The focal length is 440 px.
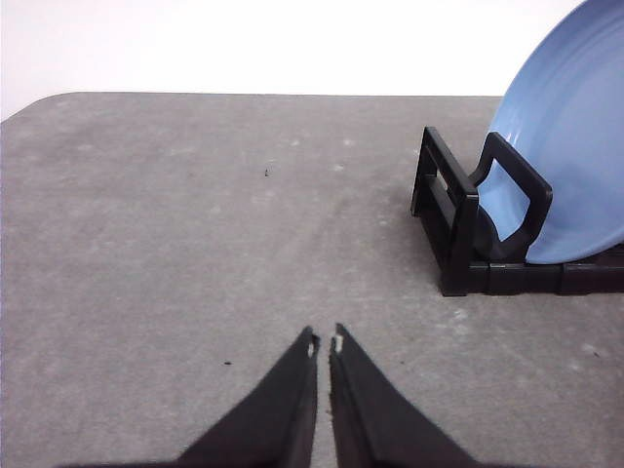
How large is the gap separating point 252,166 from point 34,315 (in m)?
0.254

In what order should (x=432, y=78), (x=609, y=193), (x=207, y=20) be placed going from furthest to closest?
(x=432, y=78) > (x=207, y=20) > (x=609, y=193)

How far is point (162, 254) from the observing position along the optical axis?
13.46 inches

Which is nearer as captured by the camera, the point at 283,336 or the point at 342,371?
the point at 342,371

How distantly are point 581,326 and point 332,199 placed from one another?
0.742ft

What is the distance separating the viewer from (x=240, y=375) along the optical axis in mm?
248

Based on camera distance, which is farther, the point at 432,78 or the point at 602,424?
the point at 432,78

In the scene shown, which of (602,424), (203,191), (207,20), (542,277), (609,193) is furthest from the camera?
(207,20)

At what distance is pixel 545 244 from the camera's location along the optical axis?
0.306m

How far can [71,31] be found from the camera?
2.090ft

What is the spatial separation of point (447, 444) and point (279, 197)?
362 millimetres

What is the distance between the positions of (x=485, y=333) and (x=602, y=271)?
0.099 meters

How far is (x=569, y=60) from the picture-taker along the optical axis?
34.7 centimetres

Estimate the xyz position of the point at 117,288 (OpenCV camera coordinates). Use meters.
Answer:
(-0.144, 0.038, 0.308)

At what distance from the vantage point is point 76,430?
219 millimetres

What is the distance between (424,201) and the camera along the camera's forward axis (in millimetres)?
384

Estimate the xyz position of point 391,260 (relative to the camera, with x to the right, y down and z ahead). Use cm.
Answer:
(5.2, 2.1, 34.2)

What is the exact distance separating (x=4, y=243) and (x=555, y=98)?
0.454 meters

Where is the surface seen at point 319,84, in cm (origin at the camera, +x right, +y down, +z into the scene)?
(-0.8, -23.2, 68.9)

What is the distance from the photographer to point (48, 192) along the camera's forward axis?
421 mm

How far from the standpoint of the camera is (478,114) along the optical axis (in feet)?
2.080

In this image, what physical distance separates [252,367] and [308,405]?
17.3 cm

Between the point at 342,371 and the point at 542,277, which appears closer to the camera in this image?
the point at 342,371
